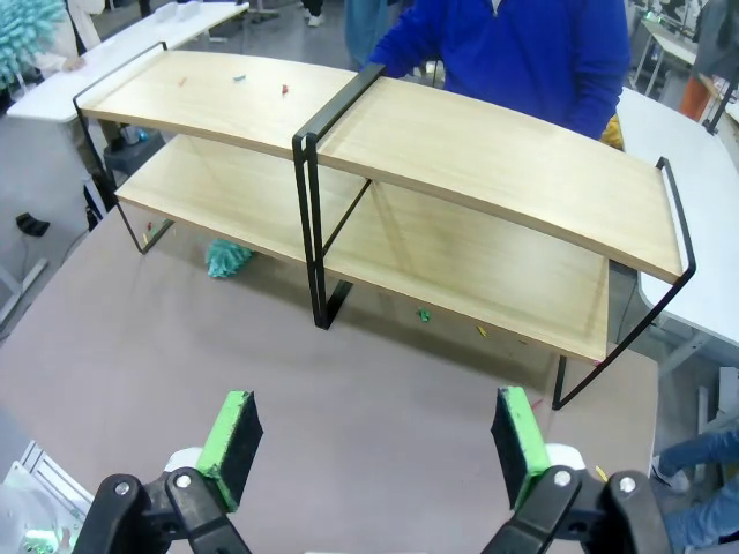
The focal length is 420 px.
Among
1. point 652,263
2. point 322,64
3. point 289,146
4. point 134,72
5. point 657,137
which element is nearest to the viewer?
point 652,263

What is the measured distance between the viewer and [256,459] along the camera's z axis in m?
0.541

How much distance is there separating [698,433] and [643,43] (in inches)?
147.84

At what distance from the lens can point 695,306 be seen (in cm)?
70.5

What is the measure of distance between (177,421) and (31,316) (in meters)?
0.430

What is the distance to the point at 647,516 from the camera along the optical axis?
6.7 centimetres

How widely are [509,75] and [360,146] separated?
415 millimetres

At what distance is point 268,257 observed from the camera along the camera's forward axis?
75.1cm

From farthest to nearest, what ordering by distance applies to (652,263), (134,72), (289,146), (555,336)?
1. (134,72)
2. (555,336)
3. (289,146)
4. (652,263)

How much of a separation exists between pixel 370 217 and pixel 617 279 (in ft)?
5.438

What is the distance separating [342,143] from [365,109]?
76mm

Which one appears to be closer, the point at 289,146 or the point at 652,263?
the point at 652,263

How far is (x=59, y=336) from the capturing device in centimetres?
63.0

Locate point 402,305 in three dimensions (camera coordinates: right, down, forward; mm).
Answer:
(55, 35, 703)

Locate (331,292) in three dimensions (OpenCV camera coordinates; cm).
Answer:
(-6.5, 1.3, 71.4)

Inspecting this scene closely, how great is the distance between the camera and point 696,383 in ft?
4.758

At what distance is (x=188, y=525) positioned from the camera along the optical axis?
0.074m

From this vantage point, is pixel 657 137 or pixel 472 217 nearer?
pixel 472 217

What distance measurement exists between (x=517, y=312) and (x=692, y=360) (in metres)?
1.699

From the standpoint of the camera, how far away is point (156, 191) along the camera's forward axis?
625 mm

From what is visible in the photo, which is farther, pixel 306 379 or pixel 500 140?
pixel 306 379

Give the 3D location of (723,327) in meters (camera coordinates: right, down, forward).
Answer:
(0.787, 0.094, 0.682)

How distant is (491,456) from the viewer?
0.554m
